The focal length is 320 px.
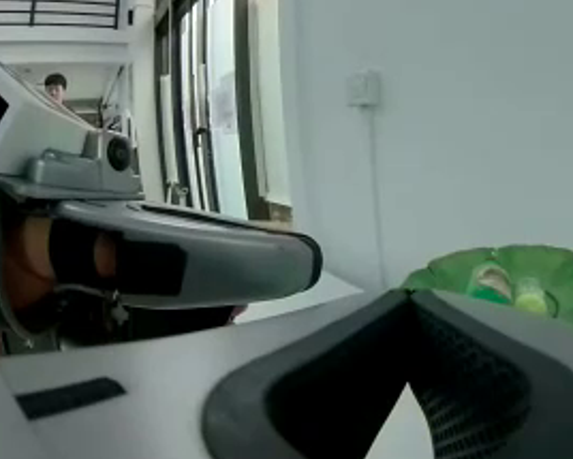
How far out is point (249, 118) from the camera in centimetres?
198.1

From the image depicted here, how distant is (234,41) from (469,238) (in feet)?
6.065

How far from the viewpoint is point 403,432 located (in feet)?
1.350

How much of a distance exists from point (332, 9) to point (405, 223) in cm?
62.9

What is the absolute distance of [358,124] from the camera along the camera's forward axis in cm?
80.3

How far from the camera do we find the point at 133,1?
146.67 inches

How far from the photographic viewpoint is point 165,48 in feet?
12.407

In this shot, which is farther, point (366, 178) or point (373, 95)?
point (366, 178)

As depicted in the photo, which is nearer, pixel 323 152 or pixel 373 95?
pixel 373 95

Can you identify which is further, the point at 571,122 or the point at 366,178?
the point at 366,178

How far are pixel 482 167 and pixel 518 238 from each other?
16.0 cm

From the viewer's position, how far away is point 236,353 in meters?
0.077

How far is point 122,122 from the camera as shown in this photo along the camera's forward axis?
4000 millimetres

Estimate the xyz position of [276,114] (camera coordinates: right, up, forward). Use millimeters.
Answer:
(-77, 632, 1781)

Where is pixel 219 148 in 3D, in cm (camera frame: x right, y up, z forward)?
(-53.1, 59.8, 253.9)

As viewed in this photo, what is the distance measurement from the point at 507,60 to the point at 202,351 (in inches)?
24.42

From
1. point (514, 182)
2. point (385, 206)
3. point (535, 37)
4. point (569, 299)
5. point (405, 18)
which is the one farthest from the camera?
point (385, 206)

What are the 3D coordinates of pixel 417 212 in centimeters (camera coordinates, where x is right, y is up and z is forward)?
(30.0, 3.1, 71.7)

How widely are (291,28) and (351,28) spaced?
27.4cm

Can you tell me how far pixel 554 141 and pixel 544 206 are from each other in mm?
123

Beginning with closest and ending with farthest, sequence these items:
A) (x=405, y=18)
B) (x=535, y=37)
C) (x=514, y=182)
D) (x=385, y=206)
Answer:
(x=535, y=37) < (x=514, y=182) < (x=405, y=18) < (x=385, y=206)

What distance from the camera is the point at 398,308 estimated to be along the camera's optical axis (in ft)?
0.342

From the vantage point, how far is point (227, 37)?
6.885ft
